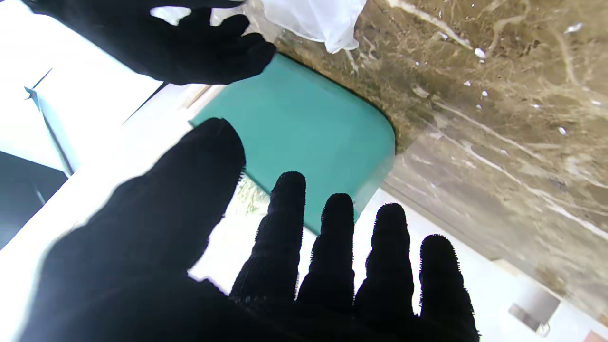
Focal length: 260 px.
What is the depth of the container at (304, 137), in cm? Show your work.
Real size ≈ 14.5 cm
Edge pixels: (258, 187), (343, 87)
Apparent size = √((343 - 258)² + (187 - 87)²) = 131 px
Distance = focal length · real size / apparent size = 260 · 14.5 / 131 = 28.8 cm
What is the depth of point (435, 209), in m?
0.447
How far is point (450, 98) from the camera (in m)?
0.198
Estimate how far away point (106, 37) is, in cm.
16.9
